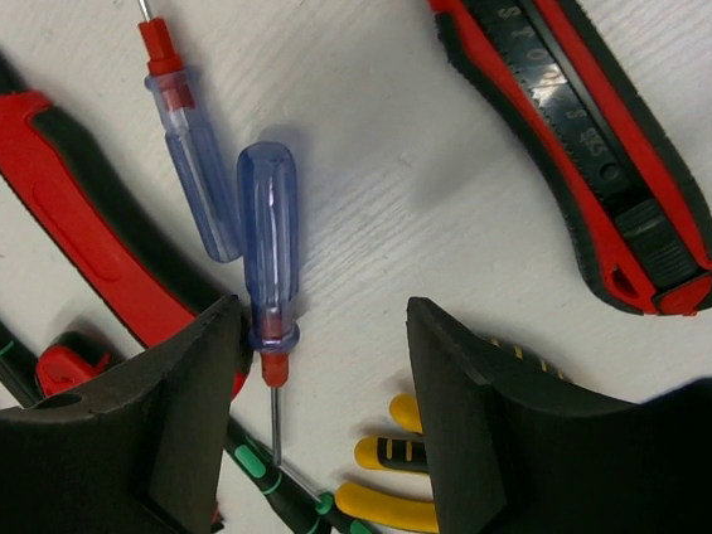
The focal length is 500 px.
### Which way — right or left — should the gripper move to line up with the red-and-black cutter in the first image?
right

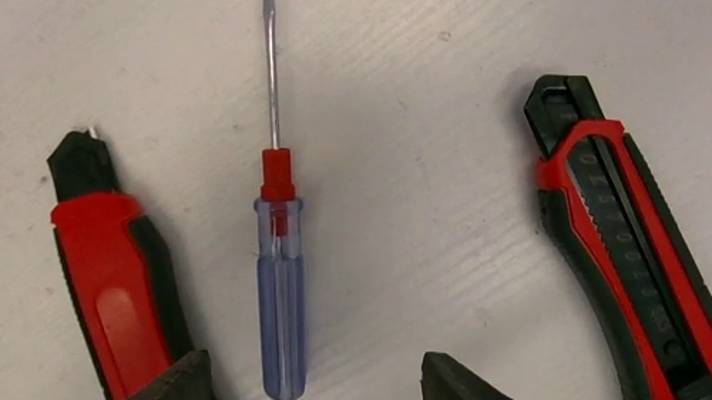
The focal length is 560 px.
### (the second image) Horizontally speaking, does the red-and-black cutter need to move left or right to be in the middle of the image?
left

